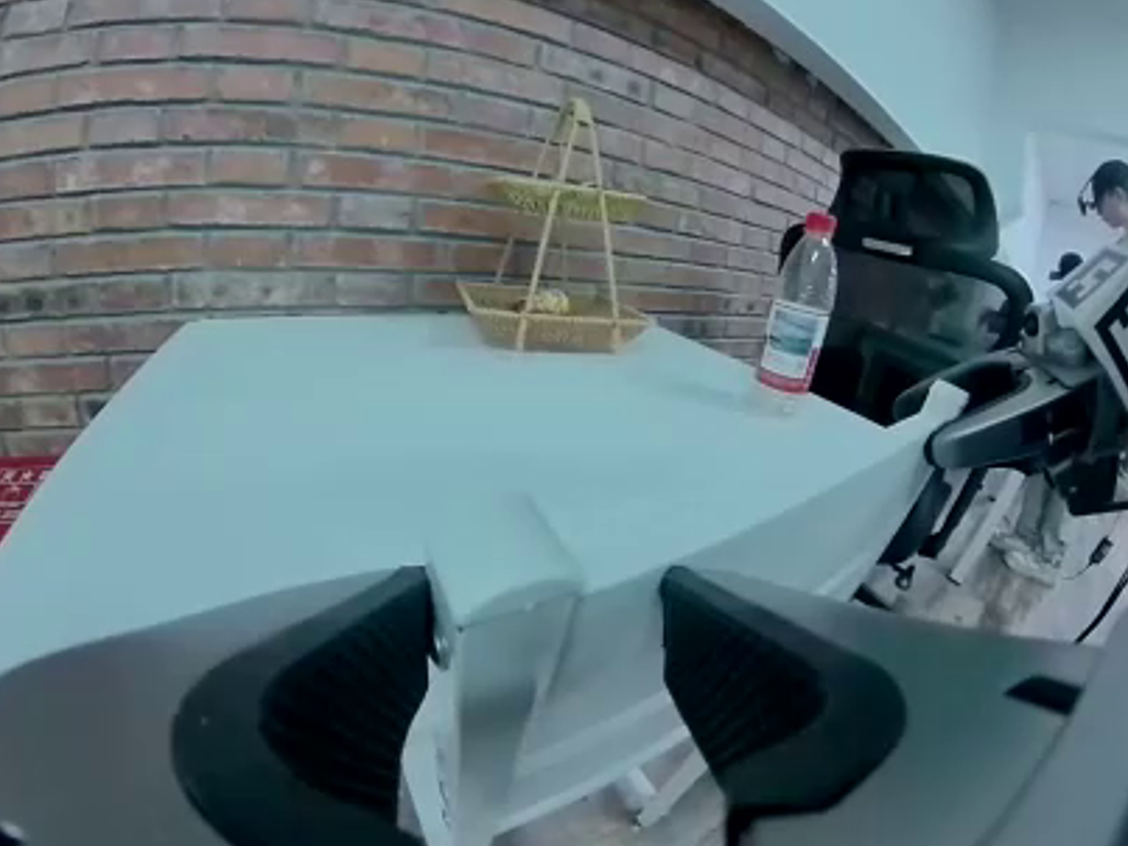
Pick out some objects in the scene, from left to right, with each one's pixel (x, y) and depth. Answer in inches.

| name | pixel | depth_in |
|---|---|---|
| two-tier wicker basket | [530, 315] | 19.9 |
| plastic water bottle | [801, 309] | 15.9 |

